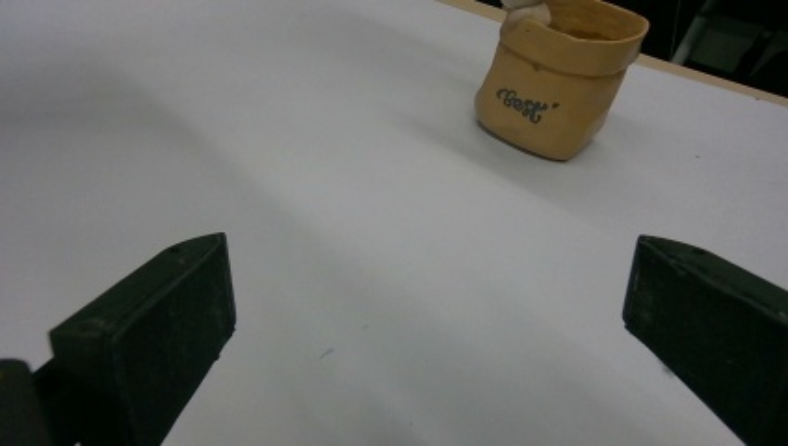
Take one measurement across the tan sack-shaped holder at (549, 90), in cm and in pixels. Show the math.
Physical size: about 7.2 cm
Edge pixels: (496, 49), (614, 95)
Size in the image = sqrt((614 - 496)^2 + (95 - 49)^2) = 127 px
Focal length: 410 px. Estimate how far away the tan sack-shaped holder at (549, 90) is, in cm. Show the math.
Distance = focal length * physical size / size in the image = 410 * 7.2 / 127 = 23.2 cm
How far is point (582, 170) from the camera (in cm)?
25.3
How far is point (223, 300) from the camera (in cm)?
8.3
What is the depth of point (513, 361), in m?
0.161
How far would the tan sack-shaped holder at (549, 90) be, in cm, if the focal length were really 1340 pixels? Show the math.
Distance = focal length * physical size / size in the image = 1340 * 7.2 / 127 = 76.0 cm
